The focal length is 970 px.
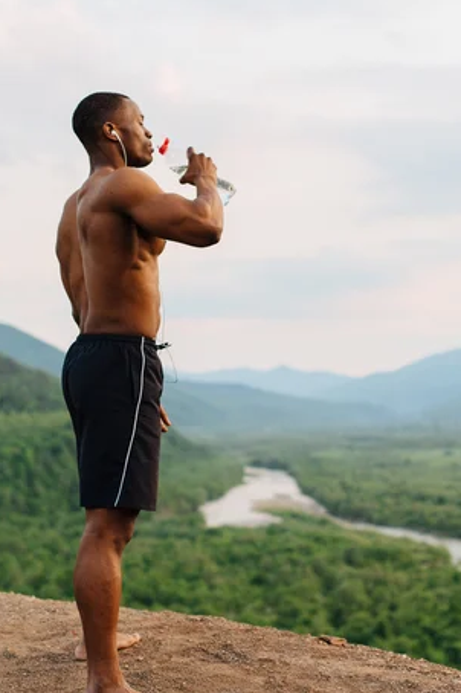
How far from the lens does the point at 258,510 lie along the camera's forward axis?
124 feet

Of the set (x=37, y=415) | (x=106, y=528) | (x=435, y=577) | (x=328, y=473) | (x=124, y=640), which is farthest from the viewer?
(x=328, y=473)

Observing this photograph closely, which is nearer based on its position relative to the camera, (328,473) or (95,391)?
(95,391)

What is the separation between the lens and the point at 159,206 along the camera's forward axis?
3788 millimetres

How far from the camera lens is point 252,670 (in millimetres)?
4547

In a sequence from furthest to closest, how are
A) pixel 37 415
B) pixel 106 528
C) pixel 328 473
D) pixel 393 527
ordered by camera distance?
pixel 328 473 > pixel 37 415 > pixel 393 527 > pixel 106 528

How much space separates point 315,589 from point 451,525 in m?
16.7

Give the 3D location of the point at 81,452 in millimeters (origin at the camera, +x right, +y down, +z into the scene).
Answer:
(-610, 434, 3994)

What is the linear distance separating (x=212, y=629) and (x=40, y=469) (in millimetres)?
30815

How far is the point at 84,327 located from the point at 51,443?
33984mm

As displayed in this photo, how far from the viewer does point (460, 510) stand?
37.7 m

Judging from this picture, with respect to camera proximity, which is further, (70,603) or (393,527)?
(393,527)

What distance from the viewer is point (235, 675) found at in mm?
4461

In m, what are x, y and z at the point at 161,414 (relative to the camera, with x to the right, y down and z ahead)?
(-0.30, 0.30, 4.27)

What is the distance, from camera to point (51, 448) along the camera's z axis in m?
37.1

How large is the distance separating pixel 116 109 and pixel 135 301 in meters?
0.83

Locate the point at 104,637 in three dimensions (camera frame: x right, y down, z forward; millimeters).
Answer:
(-501, 1156, 3897)

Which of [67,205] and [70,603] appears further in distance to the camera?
[70,603]

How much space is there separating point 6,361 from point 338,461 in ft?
76.6

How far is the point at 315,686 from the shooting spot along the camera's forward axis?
435cm

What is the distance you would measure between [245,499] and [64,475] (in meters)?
9.63

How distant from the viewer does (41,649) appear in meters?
4.98

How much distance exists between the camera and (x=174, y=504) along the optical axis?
123 ft
